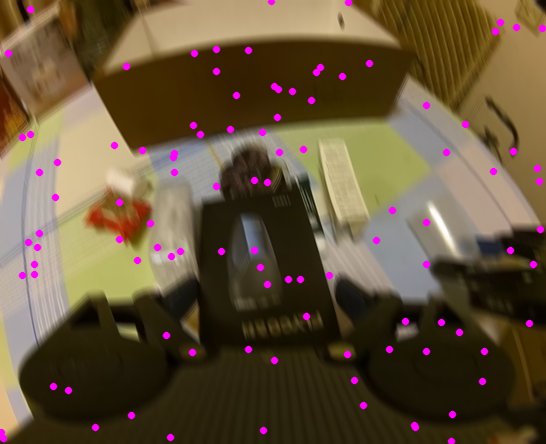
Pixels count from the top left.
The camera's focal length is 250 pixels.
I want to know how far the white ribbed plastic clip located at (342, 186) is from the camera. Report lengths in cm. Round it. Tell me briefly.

21 cm.

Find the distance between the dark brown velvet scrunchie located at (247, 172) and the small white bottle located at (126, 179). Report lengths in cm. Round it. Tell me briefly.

About 13 cm, straight-line.

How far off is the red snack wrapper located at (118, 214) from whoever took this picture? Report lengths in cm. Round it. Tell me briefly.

It's about 21 cm away.

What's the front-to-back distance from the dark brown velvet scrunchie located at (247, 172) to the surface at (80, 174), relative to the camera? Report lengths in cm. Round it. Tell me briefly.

It's 4 cm deeper.

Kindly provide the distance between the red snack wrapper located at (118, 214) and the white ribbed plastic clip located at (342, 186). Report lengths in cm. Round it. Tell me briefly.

I get 21 cm.

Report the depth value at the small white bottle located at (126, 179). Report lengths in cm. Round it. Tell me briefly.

About 23 cm from the camera.

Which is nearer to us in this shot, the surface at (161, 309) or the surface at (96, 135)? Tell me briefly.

the surface at (161, 309)

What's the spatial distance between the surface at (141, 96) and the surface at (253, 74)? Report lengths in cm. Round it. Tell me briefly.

That's roughly 11 cm.

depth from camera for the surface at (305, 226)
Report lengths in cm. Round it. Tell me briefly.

That's 17 cm.

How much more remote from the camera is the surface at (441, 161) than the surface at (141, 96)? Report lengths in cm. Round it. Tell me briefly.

The surface at (441, 161) is farther by 7 cm.

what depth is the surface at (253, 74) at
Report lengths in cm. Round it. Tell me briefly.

Its depth is about 21 cm.

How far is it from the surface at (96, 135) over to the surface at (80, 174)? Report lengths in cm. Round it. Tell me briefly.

7 cm or so.

